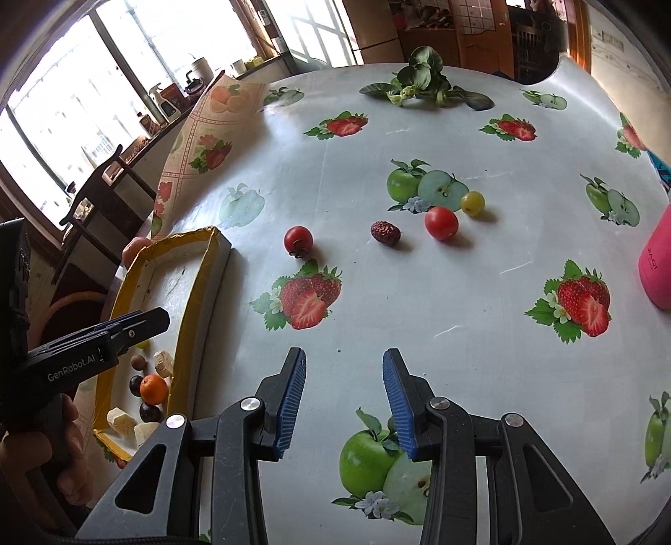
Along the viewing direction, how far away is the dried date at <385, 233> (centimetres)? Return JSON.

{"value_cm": 22.7}

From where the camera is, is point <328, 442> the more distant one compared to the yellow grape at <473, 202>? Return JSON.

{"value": false}

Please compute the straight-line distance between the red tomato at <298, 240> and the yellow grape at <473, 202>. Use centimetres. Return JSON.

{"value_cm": 17.3}

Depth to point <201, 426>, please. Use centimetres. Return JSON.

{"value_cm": 6.8}

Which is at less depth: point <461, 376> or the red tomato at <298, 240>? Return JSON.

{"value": "point <461, 376>"}

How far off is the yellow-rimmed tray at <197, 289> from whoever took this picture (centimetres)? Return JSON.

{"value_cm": 23.8}

